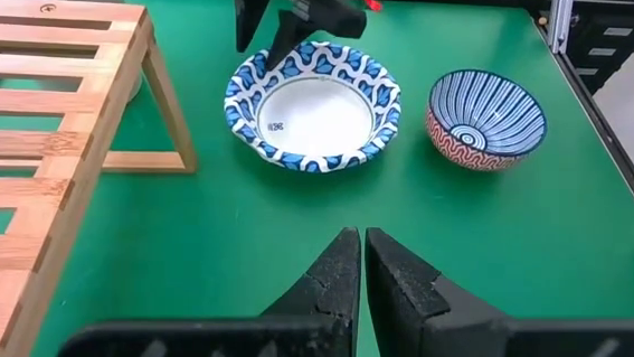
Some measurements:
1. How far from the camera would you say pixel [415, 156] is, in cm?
39.5 cm or so.
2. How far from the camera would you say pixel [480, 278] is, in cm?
31.8 cm or so.
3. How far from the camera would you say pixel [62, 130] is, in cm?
17.8 cm or so.
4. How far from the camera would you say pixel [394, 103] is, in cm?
37.5 cm or so.
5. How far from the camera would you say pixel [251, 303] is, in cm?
30.0 cm or so.
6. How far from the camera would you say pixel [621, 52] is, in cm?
65.1 cm or so.
